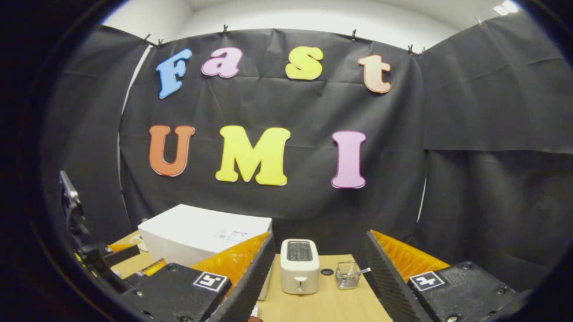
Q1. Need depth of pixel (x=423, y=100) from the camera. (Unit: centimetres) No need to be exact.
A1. Maybe 86 centimetres.

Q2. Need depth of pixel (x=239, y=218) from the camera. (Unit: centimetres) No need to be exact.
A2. Pixel (x=239, y=218) sits about 66 centimetres away.

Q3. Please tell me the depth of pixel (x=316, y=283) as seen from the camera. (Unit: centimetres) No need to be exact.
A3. 48 centimetres or so.

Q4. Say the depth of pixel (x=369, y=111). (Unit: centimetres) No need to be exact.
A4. Roughly 89 centimetres from the viewpoint.

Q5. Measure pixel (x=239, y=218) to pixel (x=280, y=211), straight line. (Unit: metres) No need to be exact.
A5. Approximately 0.29 metres.

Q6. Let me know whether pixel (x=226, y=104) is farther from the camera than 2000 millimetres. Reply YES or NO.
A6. NO

